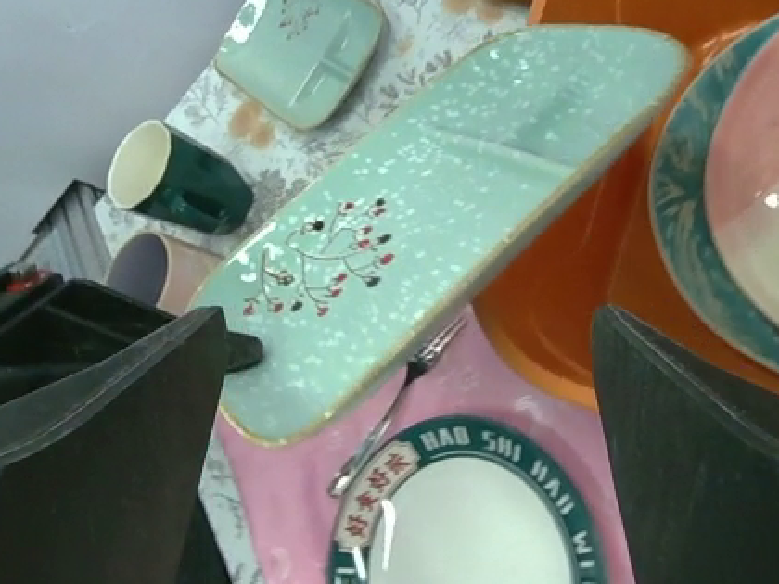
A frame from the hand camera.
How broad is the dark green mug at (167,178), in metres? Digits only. 0.072
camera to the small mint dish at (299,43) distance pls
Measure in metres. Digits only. 0.720
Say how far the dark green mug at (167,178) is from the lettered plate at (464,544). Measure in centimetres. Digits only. 37.1
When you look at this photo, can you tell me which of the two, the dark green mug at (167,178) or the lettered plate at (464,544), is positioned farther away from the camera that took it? dark green mug
